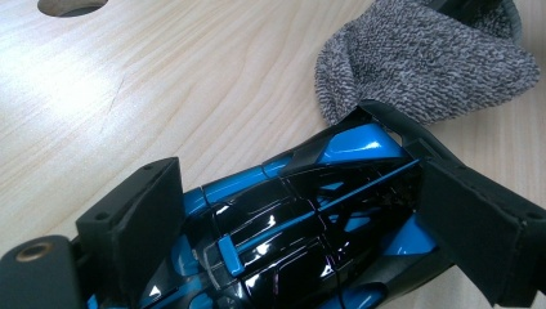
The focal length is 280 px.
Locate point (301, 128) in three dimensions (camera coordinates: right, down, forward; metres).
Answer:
(0.016, -0.015, 0.153)

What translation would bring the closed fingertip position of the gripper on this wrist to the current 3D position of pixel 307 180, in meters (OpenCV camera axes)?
(0.002, 0.002, -0.015)

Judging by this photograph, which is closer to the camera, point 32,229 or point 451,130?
point 32,229

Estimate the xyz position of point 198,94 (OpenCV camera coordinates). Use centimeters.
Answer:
(-4.3, -3.5, 16.3)

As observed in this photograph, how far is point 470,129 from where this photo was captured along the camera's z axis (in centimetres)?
16.0

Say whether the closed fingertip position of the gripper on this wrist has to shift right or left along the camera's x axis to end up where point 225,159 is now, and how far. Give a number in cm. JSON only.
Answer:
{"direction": "left", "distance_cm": 3.3}

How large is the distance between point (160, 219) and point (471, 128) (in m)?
0.172

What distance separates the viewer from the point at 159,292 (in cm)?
7.4

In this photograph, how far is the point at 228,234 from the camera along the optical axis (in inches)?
3.34

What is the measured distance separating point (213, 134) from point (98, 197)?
60 millimetres

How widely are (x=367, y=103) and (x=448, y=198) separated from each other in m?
0.056

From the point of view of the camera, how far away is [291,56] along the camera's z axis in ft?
0.615

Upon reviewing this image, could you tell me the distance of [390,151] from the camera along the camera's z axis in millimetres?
111

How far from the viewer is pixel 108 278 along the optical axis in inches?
2.35

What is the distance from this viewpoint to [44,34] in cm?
18.7

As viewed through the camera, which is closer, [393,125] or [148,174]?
[148,174]

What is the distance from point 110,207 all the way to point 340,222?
0.065m

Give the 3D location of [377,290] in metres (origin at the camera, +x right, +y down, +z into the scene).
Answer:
(0.032, 0.041, 0.085)

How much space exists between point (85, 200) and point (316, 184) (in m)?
0.102

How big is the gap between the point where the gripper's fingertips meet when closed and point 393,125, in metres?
0.044

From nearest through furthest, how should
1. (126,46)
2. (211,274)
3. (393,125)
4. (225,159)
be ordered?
(211,274)
(393,125)
(225,159)
(126,46)

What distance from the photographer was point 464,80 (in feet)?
0.405

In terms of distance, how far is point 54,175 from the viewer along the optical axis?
0.422 ft

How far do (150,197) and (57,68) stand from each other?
15.4 cm

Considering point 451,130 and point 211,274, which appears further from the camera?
point 451,130

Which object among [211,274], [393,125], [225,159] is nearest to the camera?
[211,274]

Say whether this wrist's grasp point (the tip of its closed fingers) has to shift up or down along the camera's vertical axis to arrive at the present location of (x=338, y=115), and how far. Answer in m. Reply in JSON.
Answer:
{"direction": "up", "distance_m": 0.028}
